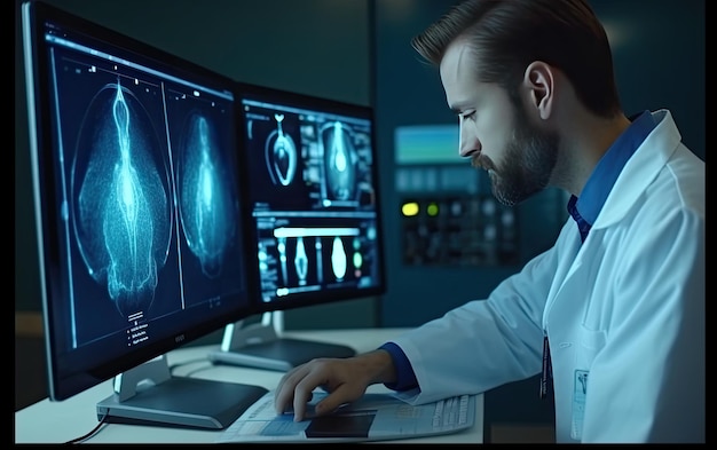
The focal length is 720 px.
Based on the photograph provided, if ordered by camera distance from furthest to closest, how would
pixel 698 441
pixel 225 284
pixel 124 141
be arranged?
pixel 225 284
pixel 124 141
pixel 698 441

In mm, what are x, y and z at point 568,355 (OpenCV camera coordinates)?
(317, 197, 1088)

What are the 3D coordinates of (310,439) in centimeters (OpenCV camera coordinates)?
(-6, 28, 93)

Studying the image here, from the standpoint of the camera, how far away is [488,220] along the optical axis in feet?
7.57

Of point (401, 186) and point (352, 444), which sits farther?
point (401, 186)

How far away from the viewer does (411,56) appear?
229cm

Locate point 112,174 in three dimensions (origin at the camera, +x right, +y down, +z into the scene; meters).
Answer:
(-0.33, -0.07, 0.97)

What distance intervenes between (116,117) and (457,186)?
149cm

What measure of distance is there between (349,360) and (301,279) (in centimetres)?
39

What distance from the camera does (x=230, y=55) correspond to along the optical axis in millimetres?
2318

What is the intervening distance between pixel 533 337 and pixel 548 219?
1.02 m

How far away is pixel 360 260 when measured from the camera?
1635 millimetres

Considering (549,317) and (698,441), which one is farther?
(549,317)

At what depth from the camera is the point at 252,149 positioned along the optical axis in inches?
55.9

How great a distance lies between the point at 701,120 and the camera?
7.25 feet

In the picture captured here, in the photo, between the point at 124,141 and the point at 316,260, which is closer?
the point at 124,141

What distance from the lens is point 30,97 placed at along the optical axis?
0.83 m

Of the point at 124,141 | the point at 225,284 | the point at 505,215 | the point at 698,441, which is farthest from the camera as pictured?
the point at 505,215

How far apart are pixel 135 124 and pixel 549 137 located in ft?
2.04

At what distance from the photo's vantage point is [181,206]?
1.15m

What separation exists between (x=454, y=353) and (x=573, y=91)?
1.54 feet

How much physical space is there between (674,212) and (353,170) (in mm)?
840

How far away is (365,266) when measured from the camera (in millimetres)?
1650
